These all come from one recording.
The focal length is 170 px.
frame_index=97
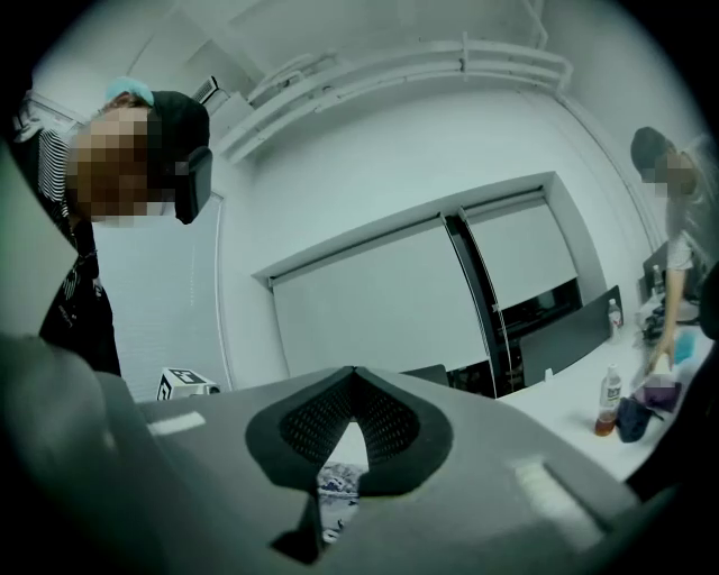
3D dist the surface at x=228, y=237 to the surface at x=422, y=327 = 53.5 inches.
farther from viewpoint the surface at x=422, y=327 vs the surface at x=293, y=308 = The surface at x=293, y=308.
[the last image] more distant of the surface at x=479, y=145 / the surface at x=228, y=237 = The surface at x=228, y=237.
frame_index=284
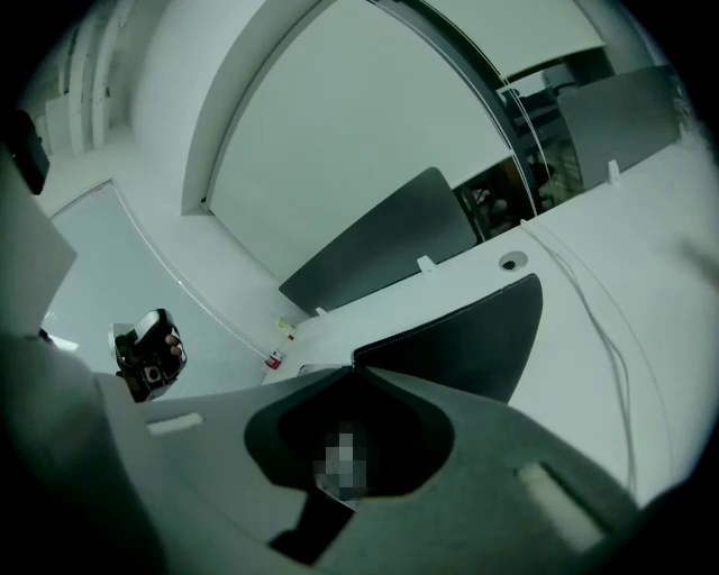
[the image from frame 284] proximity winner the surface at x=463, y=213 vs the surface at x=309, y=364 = The surface at x=463, y=213.
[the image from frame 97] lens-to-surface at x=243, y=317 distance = 37.8 inches.
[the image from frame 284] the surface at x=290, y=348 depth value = 30.4 inches.
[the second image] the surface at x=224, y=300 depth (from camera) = 31.0 inches.
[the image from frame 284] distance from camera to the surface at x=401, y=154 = 17.6 inches.
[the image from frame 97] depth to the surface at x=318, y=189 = 40.3 inches.
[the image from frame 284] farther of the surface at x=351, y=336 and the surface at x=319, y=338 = The surface at x=319, y=338.
